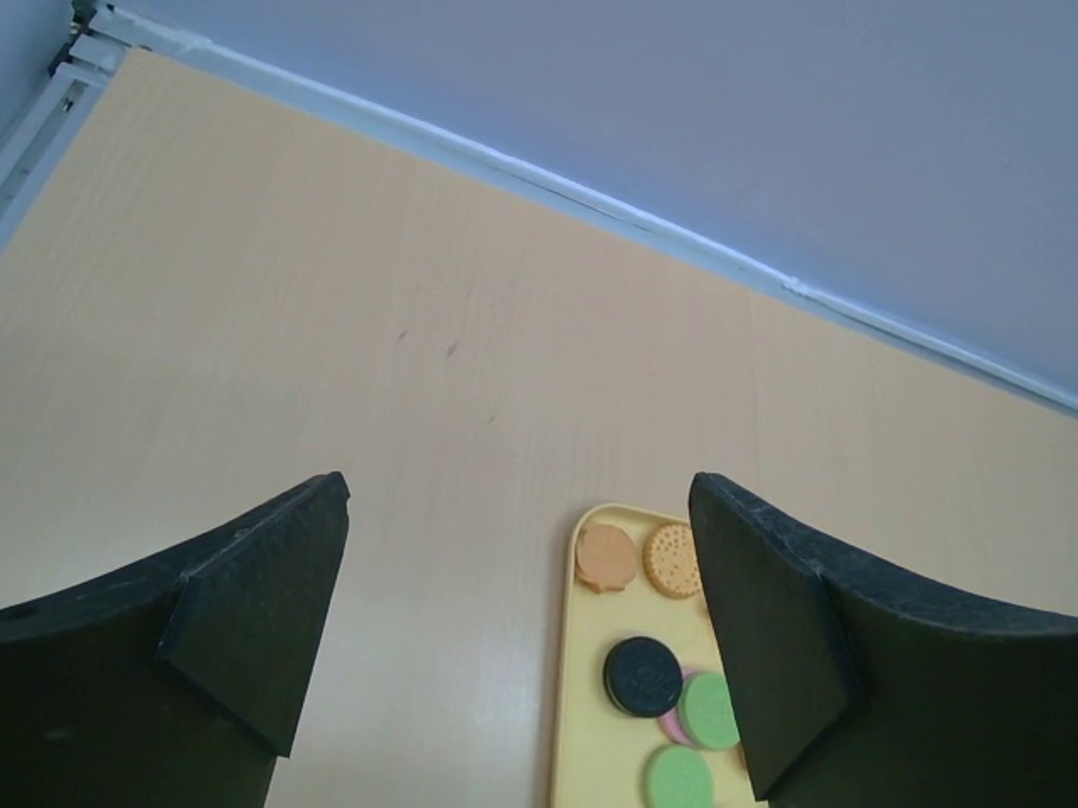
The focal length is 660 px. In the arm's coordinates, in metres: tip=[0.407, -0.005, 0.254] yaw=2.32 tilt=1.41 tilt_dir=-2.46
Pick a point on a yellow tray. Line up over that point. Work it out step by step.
Yellow tray: pixel (603, 748)
Spot straight below the gripper: (353, 649)
Offset right in the image ≈ 0.147 m
Offset up in the image ≈ -0.045 m
Image right, in the arm's axes = (cos(yaw), sin(yaw)) = (cos(2.32), sin(2.32)) = (-0.681, 0.732)
Image up, in the arm's axes = (-sin(yaw), cos(yaw)) = (-0.732, -0.681)
Move = offset right * image right + offset up * image up = 0.147 * (-0.681, 0.732) + (-0.045) * (-0.732, -0.681) = (-0.067, 0.138) m
Goal = tip + move = (0.407, -0.005) + (-0.067, 0.138) = (0.340, 0.133) m
Length of the move = sqrt((-0.067)^2 + 0.138^2) = 0.153 m
Lined up before the move (within 0.02 m)? 0.153 >= 0.02, so no
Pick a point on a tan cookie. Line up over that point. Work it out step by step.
Tan cookie: pixel (671, 568)
Spot straight below the gripper: (353, 649)
Offset right in the image ≈ 0.192 m
Offset up in the image ≈ 0.060 m
Image right, in the arm's axes = (cos(yaw), sin(yaw)) = (cos(2.32), sin(2.32)) = (-0.681, 0.732)
Image up, in the arm's axes = (-sin(yaw), cos(yaw)) = (-0.732, -0.681)
Move = offset right * image right + offset up * image up = 0.192 * (-0.681, 0.732) + 0.060 * (-0.732, -0.681) = (-0.175, 0.100) m
Goal = tip + move = (0.407, -0.005) + (-0.175, 0.100) = (0.232, 0.095) m
Length of the move = sqrt((-0.175)^2 + 0.100^2) = 0.202 m
Lined up before the move (within 0.02 m)? 0.202 >= 0.02, so no
